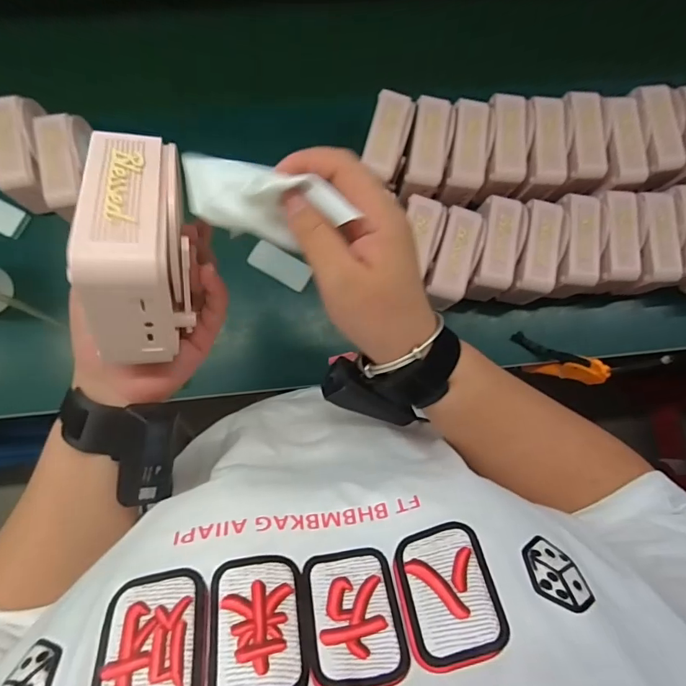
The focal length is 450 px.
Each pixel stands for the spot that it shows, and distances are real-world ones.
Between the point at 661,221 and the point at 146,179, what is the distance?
0.645 metres

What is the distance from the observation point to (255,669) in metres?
0.173

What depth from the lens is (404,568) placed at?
209 millimetres

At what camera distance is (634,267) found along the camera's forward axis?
59.4 centimetres

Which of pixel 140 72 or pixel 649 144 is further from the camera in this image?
pixel 140 72

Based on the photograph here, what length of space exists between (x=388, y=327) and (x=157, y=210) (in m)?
0.147

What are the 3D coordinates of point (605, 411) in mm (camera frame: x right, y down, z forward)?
(775, 203, 1333)

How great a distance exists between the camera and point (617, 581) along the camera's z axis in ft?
0.695

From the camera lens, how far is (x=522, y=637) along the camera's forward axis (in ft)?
0.589

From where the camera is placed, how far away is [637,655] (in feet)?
0.593

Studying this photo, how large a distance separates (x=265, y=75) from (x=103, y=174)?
862 millimetres

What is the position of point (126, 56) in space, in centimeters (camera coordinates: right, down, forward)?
(-42.1, -55.8, 87.9)

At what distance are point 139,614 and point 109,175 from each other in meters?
0.225

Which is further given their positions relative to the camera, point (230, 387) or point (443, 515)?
point (230, 387)

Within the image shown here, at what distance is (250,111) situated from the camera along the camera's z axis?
3.301 feet

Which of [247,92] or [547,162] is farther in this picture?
[247,92]

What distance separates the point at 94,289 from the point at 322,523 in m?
0.169

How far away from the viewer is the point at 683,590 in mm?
239

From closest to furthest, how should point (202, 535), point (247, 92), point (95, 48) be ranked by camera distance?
point (202, 535) → point (95, 48) → point (247, 92)

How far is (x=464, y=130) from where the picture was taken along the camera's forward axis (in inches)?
23.74

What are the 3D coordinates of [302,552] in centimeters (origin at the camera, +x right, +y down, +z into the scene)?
(-1.9, 10.0, 21.5)

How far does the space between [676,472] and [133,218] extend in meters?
1.433

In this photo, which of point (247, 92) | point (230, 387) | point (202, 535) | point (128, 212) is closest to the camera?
point (202, 535)
